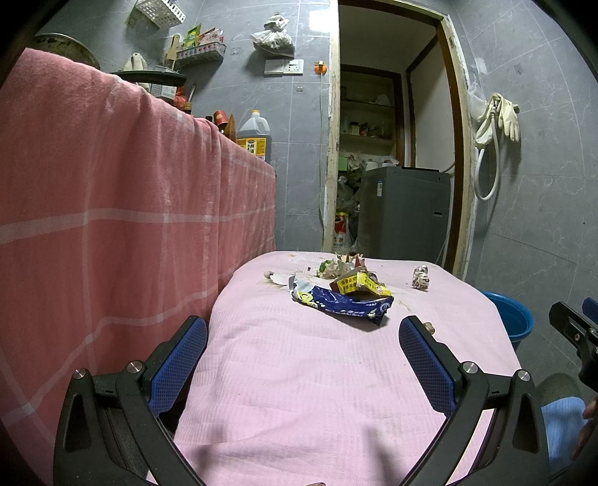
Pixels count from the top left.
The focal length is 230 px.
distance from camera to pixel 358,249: 176.2 centimeters
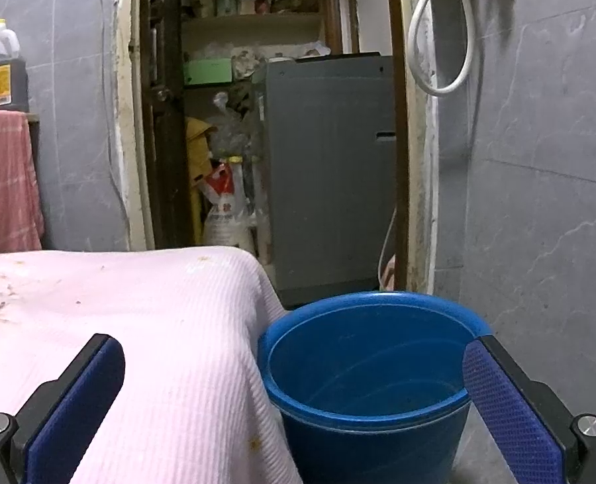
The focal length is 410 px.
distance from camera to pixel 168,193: 171.3 centimeters
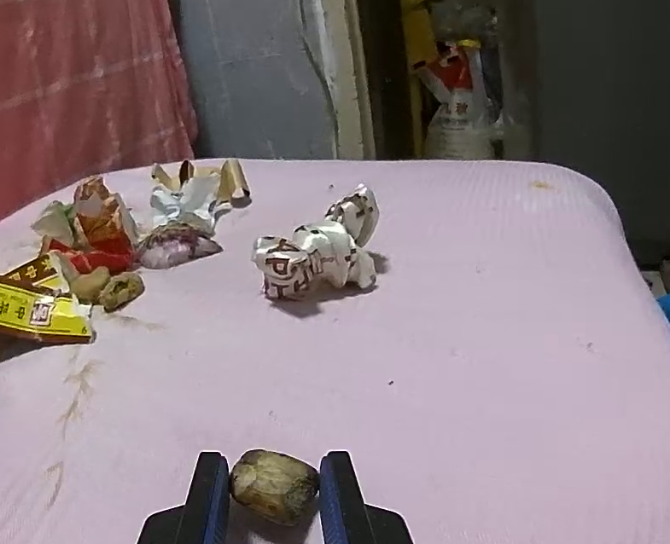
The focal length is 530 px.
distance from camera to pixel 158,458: 13.2 centimeters
